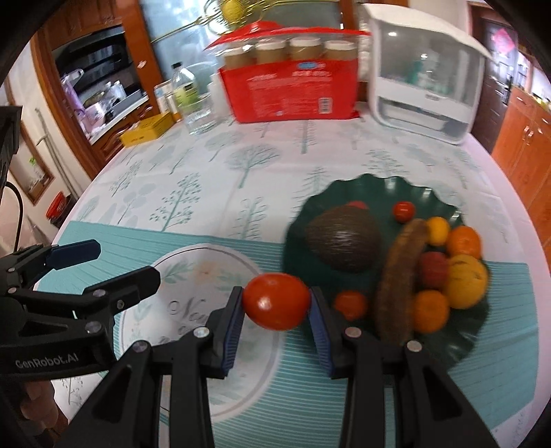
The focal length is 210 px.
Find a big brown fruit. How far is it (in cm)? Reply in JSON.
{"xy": [340, 238], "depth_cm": 16.6}
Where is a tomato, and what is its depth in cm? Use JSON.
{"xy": [276, 301], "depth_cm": 10.1}
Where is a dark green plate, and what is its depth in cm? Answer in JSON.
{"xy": [364, 192], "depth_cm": 24.0}
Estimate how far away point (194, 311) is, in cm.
19.9
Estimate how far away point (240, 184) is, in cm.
30.3
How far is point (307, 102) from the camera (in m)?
0.372
